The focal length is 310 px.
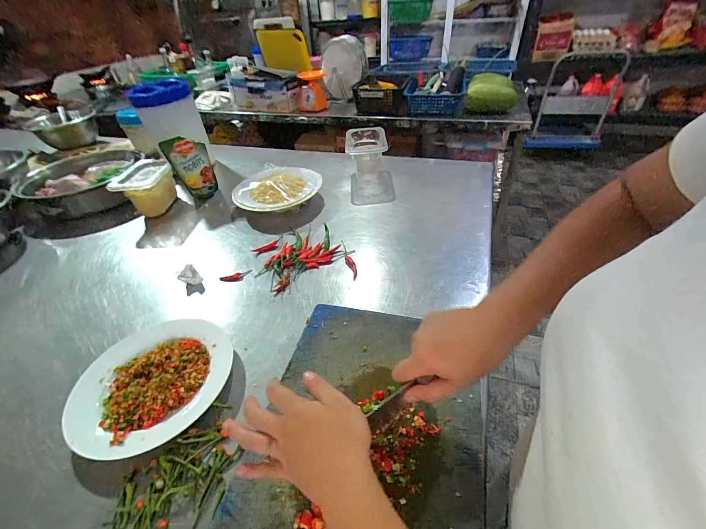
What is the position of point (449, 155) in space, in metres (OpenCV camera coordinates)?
(0.519, -0.592, 1.695)

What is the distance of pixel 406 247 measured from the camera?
623 millimetres

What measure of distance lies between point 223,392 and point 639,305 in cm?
43.0

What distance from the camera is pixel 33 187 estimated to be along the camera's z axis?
0.88 meters

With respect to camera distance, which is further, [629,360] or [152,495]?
[152,495]

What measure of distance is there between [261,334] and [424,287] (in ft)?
0.92

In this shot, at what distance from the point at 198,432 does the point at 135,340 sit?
0.659 ft

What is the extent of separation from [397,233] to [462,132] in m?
1.30

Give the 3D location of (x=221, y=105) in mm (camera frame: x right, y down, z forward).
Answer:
(-819, -992, 1953)

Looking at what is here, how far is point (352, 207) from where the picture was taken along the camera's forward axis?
2.566 feet

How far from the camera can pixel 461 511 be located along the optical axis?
29.0cm

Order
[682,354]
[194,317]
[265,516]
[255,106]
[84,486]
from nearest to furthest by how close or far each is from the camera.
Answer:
[682,354] → [265,516] → [84,486] → [194,317] → [255,106]

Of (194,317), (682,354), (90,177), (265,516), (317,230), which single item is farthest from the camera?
(90,177)

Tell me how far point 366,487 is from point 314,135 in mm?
2116

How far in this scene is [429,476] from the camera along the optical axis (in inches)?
12.27

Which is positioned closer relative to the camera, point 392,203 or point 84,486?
point 84,486

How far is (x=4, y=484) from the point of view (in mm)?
354

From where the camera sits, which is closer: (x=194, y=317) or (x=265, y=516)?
(x=265, y=516)

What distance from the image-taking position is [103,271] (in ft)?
2.12

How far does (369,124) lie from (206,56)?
142.3cm

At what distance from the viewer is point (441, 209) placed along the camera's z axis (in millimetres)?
751

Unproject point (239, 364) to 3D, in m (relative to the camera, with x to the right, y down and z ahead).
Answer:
(-0.162, 0.142, 0.445)

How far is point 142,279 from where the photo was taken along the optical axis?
61.4 centimetres
